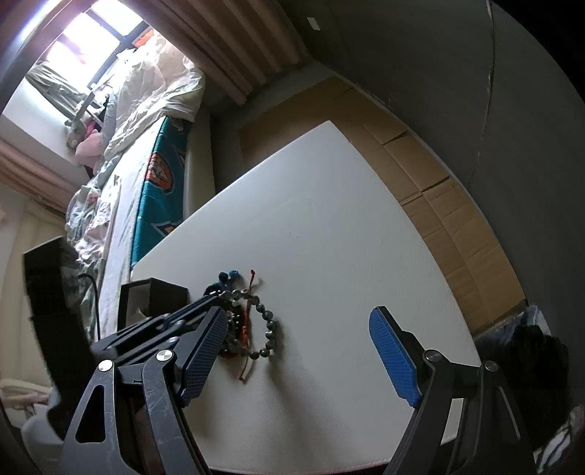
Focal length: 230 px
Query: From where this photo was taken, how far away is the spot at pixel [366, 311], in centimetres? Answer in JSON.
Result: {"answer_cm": 17.0}
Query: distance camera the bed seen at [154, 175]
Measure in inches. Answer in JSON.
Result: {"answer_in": 21.7}
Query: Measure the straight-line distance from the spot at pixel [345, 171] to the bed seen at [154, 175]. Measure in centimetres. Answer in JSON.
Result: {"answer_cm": 59.5}
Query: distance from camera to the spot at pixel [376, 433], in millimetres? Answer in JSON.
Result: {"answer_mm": 128}
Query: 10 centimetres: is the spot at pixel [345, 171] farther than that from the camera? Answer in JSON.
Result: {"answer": true}
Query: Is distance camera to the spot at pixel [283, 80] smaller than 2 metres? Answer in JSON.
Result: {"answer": true}
